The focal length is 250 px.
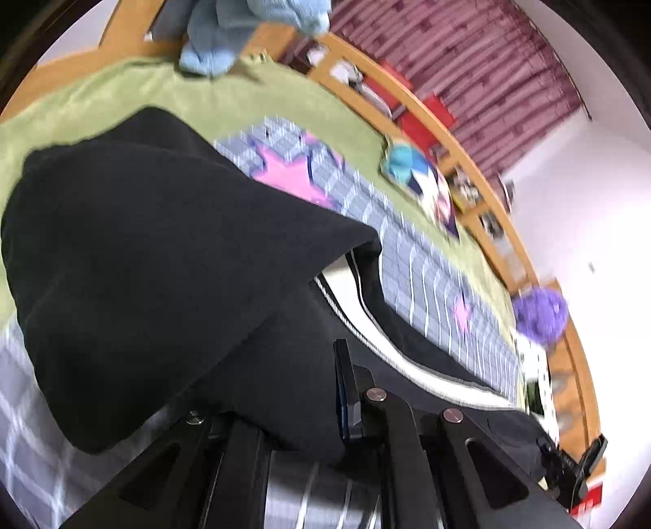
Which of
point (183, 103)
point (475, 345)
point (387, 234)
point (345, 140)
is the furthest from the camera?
point (345, 140)

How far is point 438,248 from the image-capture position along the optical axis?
65.1 cm

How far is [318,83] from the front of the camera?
2.492 ft

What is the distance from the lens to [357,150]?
2.087 ft

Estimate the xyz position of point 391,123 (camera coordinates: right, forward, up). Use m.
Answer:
(0.275, 0.823, 0.637)

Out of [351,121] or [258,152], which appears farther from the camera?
[351,121]

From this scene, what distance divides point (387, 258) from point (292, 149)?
0.249 m

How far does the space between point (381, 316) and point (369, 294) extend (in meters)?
0.018

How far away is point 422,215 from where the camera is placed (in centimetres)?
70.7

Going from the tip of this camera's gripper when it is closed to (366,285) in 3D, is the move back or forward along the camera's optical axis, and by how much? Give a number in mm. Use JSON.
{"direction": "forward", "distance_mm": 52}

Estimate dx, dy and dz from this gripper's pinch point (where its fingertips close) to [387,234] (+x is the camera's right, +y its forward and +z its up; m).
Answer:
(0.122, 0.317, 0.125)

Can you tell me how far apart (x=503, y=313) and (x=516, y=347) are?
7.36 inches

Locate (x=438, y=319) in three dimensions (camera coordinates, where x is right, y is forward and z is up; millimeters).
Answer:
(213, 424, -67)

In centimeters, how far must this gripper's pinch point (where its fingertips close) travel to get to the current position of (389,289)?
25.3

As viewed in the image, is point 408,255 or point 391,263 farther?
point 408,255

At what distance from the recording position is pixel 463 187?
5.178 feet

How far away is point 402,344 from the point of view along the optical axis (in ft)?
0.563

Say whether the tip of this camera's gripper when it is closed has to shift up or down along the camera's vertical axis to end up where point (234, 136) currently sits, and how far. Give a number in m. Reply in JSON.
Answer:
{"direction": "up", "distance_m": 0.253}

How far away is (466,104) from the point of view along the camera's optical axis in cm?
152.7

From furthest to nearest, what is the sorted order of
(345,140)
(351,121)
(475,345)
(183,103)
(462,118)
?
(462,118)
(351,121)
(345,140)
(475,345)
(183,103)

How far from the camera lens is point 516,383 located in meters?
0.593

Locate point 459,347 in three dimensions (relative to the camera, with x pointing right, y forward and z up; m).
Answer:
(0.275, 0.438, -0.128)

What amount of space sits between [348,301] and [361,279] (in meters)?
0.024

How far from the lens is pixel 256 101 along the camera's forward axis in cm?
43.2

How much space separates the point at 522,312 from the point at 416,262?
1.215 meters

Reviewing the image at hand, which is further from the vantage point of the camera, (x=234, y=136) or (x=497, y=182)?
(x=497, y=182)

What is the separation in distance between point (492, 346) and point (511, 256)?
1354mm
